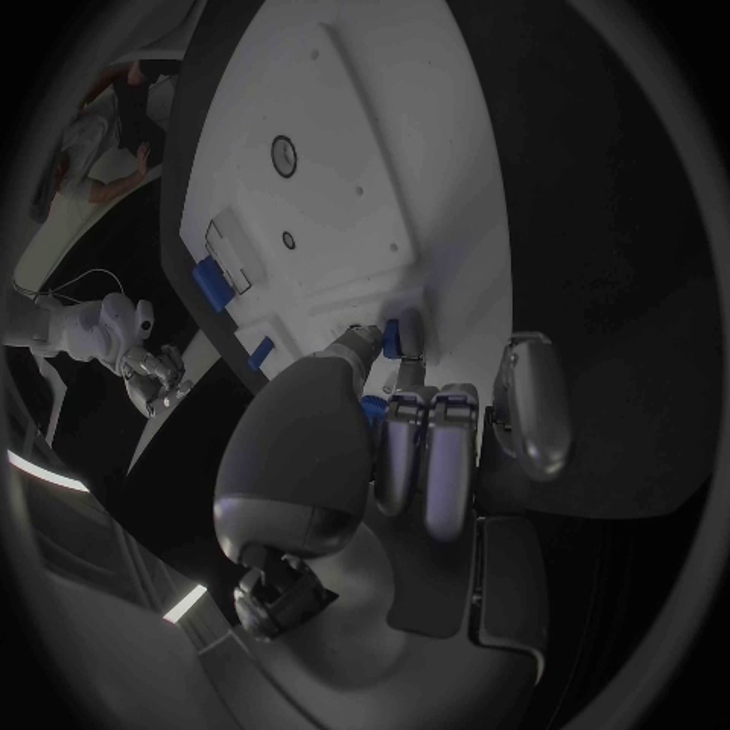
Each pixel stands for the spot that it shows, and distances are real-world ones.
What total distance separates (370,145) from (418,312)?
0.081 meters

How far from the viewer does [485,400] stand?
0.150m

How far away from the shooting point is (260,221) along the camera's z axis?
13.4 cm

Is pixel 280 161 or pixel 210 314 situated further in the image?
pixel 210 314

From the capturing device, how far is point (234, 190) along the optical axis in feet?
0.434

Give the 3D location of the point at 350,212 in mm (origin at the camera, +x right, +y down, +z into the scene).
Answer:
(-10, -68, 102)

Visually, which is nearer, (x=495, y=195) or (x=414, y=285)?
(x=495, y=195)

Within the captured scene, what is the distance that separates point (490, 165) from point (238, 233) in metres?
0.202

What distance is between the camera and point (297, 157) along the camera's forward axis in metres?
0.091

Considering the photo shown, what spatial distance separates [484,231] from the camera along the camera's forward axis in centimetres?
8.2

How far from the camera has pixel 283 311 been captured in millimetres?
214

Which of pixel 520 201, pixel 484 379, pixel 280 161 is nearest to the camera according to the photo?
pixel 520 201

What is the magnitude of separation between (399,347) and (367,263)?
0.047 meters

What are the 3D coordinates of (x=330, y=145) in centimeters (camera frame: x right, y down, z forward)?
(-1.9, -9.0, 8.1)

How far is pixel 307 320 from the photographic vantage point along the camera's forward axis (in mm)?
187

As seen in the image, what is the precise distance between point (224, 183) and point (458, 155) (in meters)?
0.191

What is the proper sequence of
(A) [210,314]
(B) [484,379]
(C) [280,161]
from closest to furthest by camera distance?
(C) [280,161] < (B) [484,379] < (A) [210,314]

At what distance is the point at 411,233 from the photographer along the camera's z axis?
3.90 inches

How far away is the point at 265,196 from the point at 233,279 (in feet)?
0.346

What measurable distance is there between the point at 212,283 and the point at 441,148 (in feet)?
0.903

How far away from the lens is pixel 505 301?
0.097 meters

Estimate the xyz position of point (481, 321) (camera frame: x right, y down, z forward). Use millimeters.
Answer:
(69, -21, 113)

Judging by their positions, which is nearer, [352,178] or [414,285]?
[352,178]
